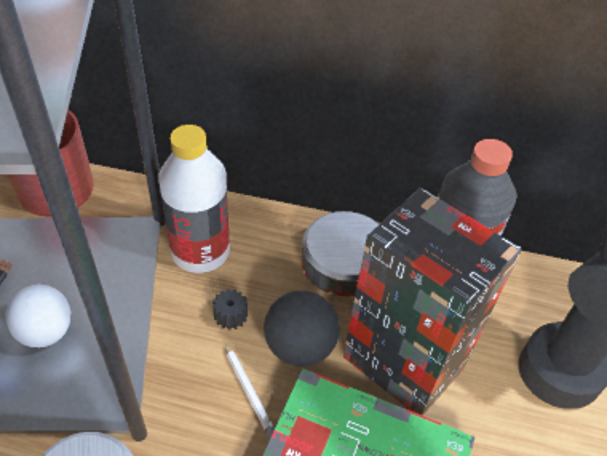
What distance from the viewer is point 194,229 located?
2.073ft

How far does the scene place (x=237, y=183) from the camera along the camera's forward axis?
1190mm

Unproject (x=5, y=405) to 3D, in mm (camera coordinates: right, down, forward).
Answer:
(-259, 154, 573)

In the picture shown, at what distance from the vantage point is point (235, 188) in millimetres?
1200

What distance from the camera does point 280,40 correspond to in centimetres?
95.4

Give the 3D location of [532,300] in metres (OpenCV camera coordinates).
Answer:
(0.216, 0.069, 0.685)

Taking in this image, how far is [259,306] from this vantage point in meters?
0.662

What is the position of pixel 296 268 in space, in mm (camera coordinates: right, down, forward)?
(-9, 40, 694)

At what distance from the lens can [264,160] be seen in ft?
3.721

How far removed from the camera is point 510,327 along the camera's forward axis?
66.4cm

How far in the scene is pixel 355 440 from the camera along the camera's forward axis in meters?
0.544

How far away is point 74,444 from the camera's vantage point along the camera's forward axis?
1.481ft
